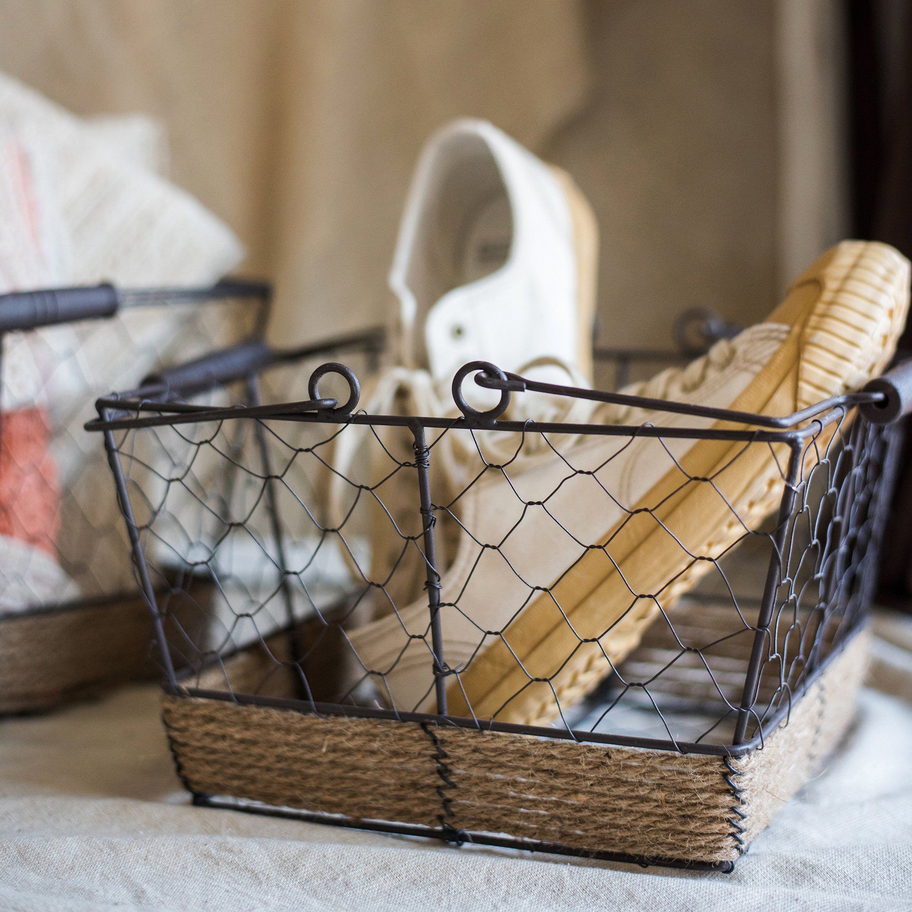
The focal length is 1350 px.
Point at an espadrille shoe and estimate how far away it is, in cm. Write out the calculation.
Pixel: (460, 313)
Opposite edges: (376, 612), (530, 152)
Size in the image = √((530 - 376)² + (612 - 152)²) = 485 px
Actual size ≈ 21.8 cm
Depth = focal length × actual size / size in the image = 1350 × 21.8 / 485 = 60.7 cm
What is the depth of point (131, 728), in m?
0.601
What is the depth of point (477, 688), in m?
0.500
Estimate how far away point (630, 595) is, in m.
0.479
